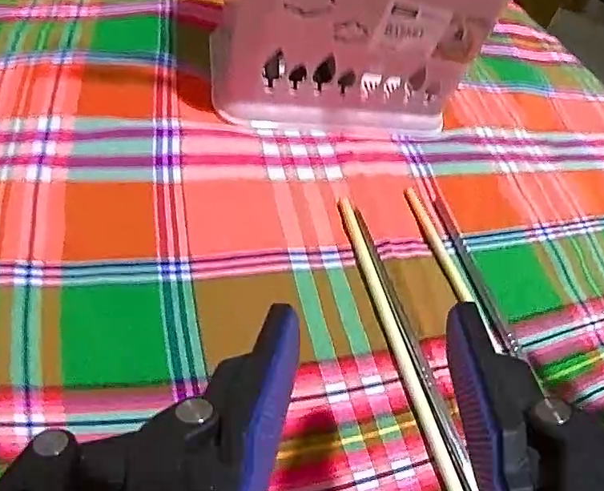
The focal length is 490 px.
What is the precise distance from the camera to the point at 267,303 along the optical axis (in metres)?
0.204

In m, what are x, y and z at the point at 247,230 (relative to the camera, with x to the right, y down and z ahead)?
(-0.024, -0.007, 0.223)

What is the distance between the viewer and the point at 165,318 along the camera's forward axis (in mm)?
190

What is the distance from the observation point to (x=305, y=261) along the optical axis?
0.221 metres

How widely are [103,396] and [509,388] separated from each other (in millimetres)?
142

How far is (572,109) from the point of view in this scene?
1.176 ft

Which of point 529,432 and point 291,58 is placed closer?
point 529,432

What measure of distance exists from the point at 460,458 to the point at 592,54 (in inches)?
115.29

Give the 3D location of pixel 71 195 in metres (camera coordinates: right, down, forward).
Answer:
(-0.106, -0.020, 0.207)

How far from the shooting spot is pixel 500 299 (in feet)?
0.756

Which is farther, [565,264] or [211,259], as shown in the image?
[565,264]

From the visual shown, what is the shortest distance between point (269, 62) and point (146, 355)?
15.4 centimetres

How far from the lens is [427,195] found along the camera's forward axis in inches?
10.34

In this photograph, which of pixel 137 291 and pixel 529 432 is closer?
pixel 529 432

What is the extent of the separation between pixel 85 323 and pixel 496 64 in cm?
36.1

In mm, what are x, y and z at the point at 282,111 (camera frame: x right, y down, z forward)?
(-12, -73, 265)

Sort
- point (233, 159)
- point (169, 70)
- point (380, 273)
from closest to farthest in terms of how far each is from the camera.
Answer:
point (380, 273) → point (233, 159) → point (169, 70)

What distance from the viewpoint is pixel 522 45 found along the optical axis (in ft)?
1.333

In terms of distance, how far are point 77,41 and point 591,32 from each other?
10.802 ft

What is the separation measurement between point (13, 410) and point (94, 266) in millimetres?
70

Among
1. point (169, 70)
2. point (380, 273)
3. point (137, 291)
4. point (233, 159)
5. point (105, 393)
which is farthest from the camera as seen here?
point (169, 70)

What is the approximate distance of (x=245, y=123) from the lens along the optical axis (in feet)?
0.863

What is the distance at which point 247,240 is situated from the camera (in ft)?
0.720
